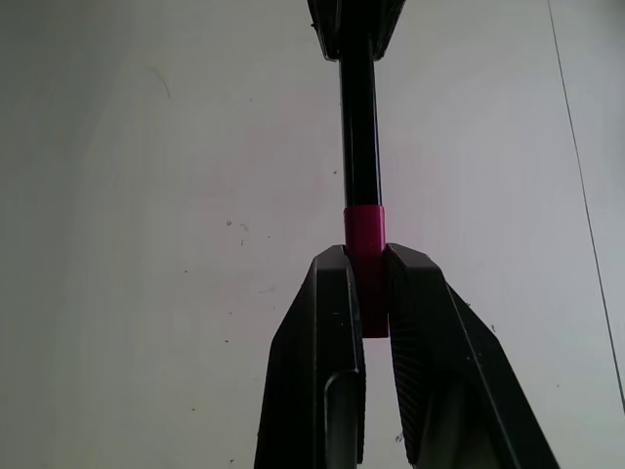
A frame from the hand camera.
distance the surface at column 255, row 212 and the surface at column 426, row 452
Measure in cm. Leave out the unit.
13.2
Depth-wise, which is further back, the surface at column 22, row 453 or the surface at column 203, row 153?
surface at column 203, row 153
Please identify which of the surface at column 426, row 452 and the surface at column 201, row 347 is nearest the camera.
surface at column 426, row 452
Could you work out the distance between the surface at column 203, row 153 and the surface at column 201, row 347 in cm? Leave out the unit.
8.7
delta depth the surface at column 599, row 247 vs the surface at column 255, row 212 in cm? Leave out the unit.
9.7
